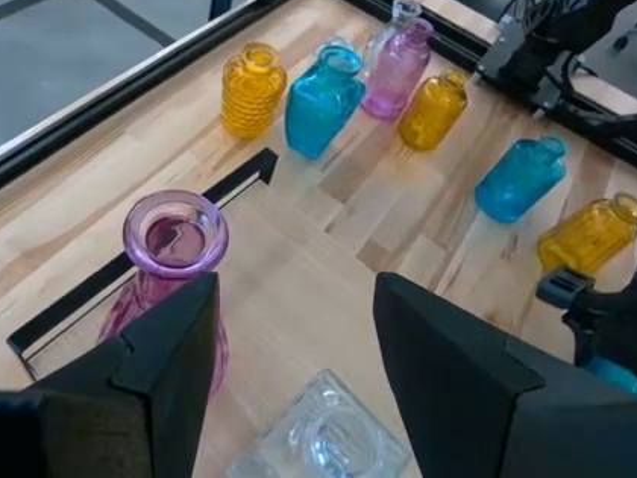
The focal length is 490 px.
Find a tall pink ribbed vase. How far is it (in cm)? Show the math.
Location: (402, 59)
Edge pixels: (376, 115), (420, 19)
Size in the image = sqrt((420 - 376)^2 + (115 - 19)^2) = 106 px
Physical size ≈ 13.0 cm
Depth = focal length * physical size / size in the image = 490 * 13.0 / 106 = 60.1 cm
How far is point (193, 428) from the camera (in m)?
0.08
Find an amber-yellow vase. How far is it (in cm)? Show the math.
Location: (254, 75)
Edge pixels: (252, 137), (256, 43)
Size in the image = sqrt((256 - 252)^2 + (137 - 43)^2) = 94 px
Physical size ≈ 10.8 cm
Depth = focal length * physical size / size in the image = 490 * 10.8 / 94 = 56.3 cm
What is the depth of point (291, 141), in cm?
59.3
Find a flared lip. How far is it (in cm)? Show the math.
Location: (214, 251)
Edge pixels: (123, 233), (228, 233)
Size in the image = 228 - 123 = 105 px
Physical size ≈ 3.4 cm
Depth = focal length * physical size / size in the image = 490 * 3.4 / 105 = 15.9 cm
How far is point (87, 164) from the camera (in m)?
0.53
